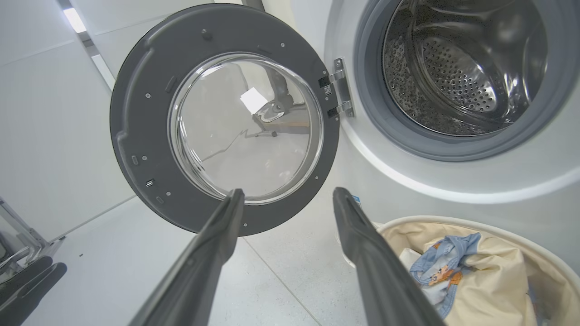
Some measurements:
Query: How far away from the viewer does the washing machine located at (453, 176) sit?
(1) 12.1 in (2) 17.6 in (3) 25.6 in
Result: 2
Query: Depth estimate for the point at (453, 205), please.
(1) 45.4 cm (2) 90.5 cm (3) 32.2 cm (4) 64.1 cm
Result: 1
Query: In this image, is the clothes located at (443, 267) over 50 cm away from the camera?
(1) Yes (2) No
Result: 2
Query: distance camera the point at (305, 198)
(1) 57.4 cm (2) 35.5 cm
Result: 1
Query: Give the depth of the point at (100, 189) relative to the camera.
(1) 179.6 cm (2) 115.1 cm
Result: 1
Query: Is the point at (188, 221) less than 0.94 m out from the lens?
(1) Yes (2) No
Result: 1
